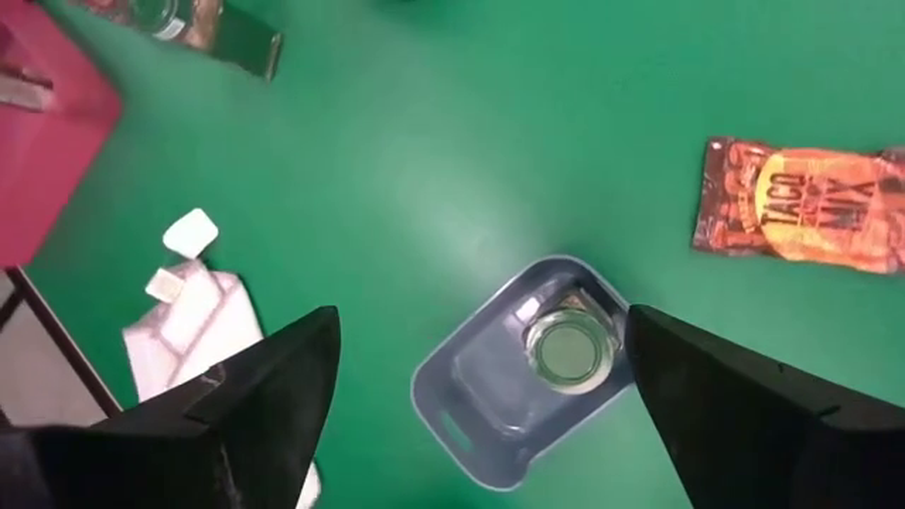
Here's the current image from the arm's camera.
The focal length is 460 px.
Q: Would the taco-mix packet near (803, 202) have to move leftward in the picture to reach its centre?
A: yes
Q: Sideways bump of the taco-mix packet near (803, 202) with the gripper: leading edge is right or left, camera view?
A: right
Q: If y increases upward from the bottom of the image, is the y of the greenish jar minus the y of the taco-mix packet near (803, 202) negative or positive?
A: negative
